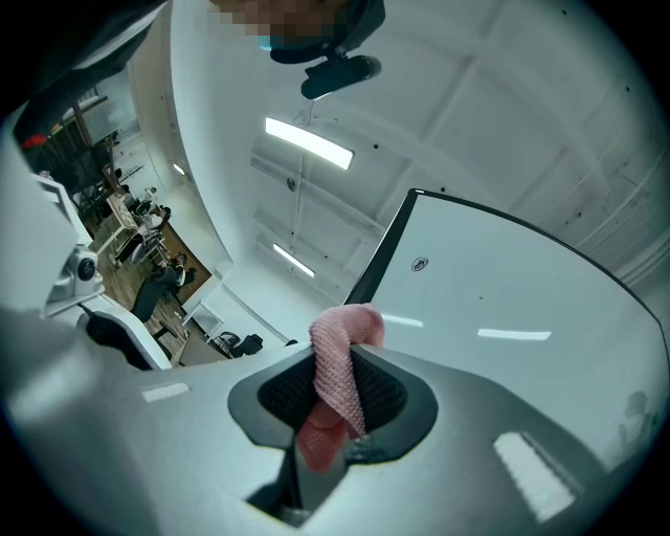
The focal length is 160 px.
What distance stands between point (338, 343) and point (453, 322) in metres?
0.11

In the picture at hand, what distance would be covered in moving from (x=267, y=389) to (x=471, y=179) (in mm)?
2368

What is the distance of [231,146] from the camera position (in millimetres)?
2130

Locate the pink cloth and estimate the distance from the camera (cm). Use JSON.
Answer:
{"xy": [340, 366], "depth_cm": 8.1}

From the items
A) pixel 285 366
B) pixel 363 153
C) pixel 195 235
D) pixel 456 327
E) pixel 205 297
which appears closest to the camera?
pixel 285 366

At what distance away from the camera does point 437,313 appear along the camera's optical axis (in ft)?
0.42

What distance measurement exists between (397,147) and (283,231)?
3173 mm

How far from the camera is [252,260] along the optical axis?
14.711ft

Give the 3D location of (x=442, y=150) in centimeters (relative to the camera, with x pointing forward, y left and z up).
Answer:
(138.6, -120.6, 133.5)

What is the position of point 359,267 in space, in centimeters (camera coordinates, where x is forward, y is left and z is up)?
(339.1, -47.5, -3.4)

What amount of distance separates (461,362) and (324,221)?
3.15 m

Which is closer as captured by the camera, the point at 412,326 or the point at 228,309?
the point at 412,326

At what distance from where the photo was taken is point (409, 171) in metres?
1.76

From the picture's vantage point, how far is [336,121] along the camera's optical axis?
1.73 meters

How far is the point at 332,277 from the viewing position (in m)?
3.86

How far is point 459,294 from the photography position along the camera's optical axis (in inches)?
5.43

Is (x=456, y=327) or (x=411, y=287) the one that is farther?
(x=411, y=287)

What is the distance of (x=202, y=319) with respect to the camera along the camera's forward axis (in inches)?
137.60

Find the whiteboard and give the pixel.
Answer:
[543, 271]
